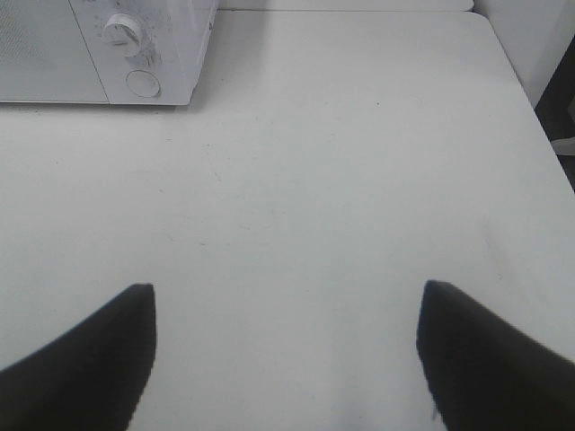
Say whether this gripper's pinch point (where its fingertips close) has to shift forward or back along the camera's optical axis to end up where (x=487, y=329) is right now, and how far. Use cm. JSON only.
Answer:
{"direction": "back", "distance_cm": 3.0}

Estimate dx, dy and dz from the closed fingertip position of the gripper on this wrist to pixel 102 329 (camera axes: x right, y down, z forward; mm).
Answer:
(-37, -5, -30)

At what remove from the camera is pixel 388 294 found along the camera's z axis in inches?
15.13

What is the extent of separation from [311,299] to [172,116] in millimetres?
285

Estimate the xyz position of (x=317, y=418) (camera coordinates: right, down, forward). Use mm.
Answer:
(22, 158, 323)

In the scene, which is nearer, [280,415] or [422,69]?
[280,415]

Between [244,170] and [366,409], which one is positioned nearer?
[366,409]

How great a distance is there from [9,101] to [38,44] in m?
0.101

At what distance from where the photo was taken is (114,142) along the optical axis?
19.93 inches

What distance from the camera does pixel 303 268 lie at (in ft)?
1.317

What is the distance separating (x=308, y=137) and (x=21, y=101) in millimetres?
335

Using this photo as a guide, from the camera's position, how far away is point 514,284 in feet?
1.284

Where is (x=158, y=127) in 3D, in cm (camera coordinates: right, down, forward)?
(-14.9, -8.2, 52.1)

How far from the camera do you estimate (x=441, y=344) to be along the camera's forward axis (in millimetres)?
106

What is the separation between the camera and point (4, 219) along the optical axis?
440 mm

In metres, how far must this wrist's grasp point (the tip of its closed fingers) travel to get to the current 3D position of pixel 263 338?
0.254

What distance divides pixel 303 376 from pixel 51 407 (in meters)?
0.296

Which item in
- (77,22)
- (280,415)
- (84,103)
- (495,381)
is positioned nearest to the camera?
(495,381)

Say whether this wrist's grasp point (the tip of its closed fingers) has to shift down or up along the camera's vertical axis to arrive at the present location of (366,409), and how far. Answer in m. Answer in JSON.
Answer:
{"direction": "down", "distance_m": 0.121}

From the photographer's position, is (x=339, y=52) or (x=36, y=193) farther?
(x=339, y=52)

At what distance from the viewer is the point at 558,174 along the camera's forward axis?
476mm

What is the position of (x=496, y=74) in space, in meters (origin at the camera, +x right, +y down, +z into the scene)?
(0.271, -0.160, 0.587)

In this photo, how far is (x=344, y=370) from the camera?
34.4 centimetres

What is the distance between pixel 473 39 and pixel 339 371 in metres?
0.514

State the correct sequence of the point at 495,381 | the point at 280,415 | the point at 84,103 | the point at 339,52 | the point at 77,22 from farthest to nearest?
the point at 339,52 > the point at 84,103 > the point at 77,22 > the point at 280,415 > the point at 495,381

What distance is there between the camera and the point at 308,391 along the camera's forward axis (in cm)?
33.4

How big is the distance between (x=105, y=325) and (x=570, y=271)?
42.3 cm
